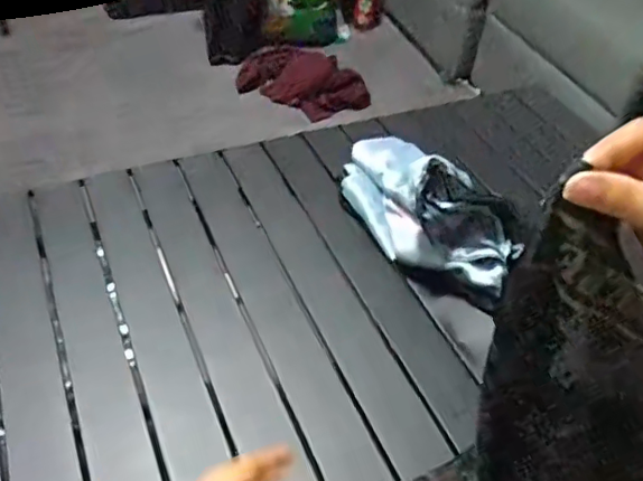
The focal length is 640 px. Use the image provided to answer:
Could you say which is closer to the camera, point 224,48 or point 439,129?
point 439,129

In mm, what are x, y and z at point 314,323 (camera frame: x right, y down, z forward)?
(-7, 85, 644)

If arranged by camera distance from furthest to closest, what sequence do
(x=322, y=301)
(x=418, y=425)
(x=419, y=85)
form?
(x=419, y=85) → (x=322, y=301) → (x=418, y=425)

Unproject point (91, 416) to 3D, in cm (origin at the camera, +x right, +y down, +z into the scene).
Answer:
(-20.1, 15.4, 55.5)

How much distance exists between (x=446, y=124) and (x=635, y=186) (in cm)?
63.2

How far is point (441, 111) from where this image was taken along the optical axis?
90.4 cm

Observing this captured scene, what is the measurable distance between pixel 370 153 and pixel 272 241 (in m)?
0.17

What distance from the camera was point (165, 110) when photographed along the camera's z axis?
1930 millimetres

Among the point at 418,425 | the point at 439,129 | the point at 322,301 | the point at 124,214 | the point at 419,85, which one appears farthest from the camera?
the point at 419,85

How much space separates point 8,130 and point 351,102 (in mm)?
1031

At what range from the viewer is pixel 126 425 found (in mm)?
549

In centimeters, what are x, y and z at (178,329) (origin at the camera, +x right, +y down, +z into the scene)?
(-14.0, 8.7, 62.2)

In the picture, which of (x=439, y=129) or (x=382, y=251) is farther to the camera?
(x=439, y=129)

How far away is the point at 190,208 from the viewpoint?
0.75 meters

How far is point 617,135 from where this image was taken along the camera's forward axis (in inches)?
11.76

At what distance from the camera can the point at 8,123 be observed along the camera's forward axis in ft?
6.23

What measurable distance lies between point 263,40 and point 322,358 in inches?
59.24

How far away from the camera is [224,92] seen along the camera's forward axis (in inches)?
76.77

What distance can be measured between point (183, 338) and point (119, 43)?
1.50m

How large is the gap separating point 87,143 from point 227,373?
1461mm

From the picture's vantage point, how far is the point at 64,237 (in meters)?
0.71

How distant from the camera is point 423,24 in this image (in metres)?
1.88

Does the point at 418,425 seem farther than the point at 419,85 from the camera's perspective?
No
